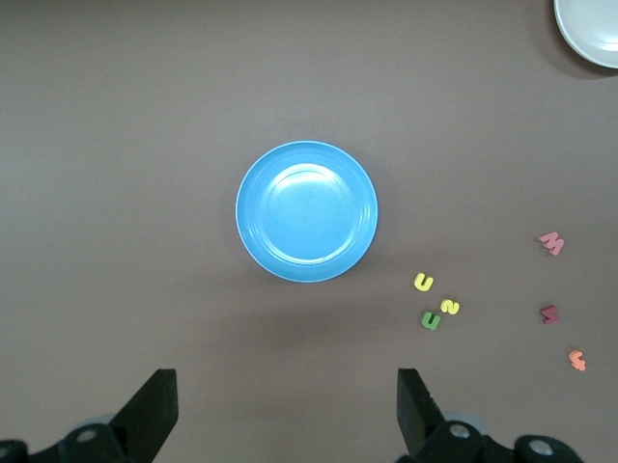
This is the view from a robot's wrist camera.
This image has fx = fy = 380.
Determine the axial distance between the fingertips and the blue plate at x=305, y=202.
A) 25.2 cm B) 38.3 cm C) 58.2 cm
B) 38.3 cm
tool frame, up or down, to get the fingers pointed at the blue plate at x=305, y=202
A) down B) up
B) up
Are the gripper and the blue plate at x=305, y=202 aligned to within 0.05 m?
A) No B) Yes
A) No
